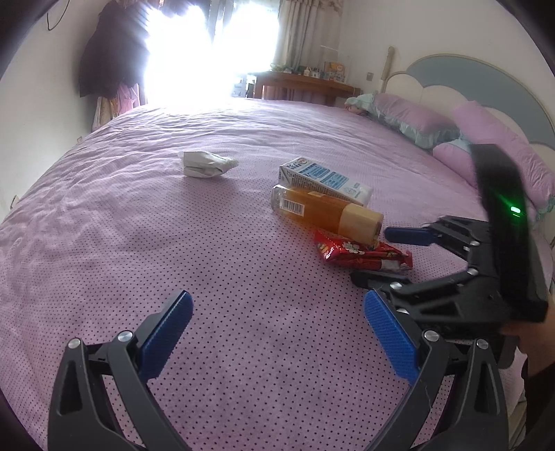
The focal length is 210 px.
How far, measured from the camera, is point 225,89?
1.699 meters

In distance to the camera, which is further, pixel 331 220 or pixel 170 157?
pixel 170 157

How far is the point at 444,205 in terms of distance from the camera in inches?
14.34

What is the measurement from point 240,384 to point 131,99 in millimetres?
2227

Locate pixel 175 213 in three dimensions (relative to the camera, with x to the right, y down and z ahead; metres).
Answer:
(-0.112, -0.020, 0.213)

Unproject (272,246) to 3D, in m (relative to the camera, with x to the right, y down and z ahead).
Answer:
(-0.005, 0.013, 0.198)

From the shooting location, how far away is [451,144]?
681 millimetres

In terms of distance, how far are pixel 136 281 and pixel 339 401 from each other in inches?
6.93

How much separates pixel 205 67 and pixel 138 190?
2.387 meters

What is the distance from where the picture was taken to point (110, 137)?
42.8cm

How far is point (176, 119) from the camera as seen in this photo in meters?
0.575

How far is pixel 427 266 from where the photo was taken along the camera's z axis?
207mm

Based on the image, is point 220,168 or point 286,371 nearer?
point 286,371

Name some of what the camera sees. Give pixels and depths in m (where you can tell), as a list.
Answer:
- headboard (468, 73)
- crumpled paper (206, 163): 0.259 m
- wrapper (360, 255): 0.178 m

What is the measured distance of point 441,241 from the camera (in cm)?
15.6

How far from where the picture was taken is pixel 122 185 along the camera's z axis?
0.814ft

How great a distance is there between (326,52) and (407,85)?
1.135 meters

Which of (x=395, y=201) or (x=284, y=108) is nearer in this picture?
(x=395, y=201)
